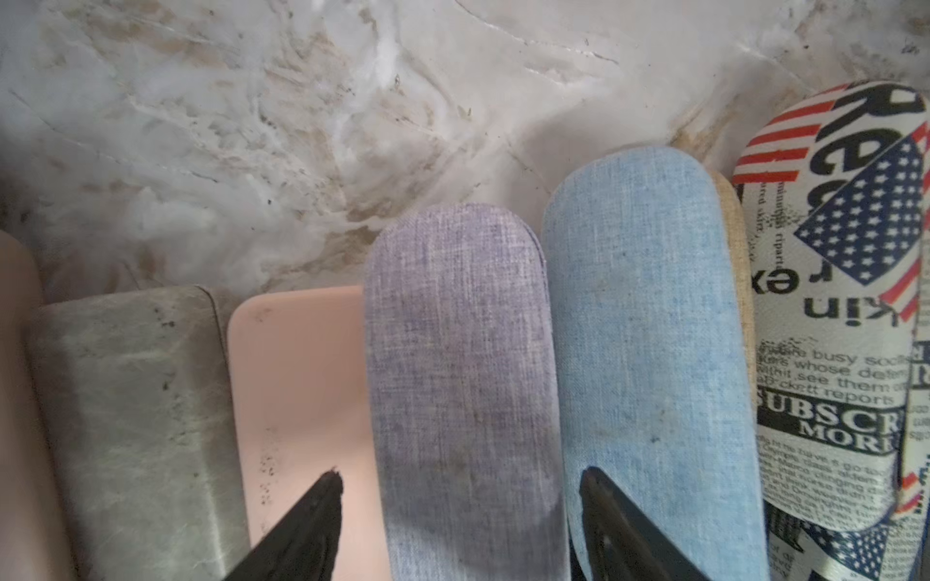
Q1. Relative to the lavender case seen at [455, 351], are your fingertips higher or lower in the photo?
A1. lower

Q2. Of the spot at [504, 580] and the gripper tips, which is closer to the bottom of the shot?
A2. the spot at [504, 580]

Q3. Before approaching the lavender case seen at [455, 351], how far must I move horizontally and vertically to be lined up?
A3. 0.1 inches to the left / 1.4 inches up

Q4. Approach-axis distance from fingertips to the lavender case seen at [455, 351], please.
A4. 0.5 inches

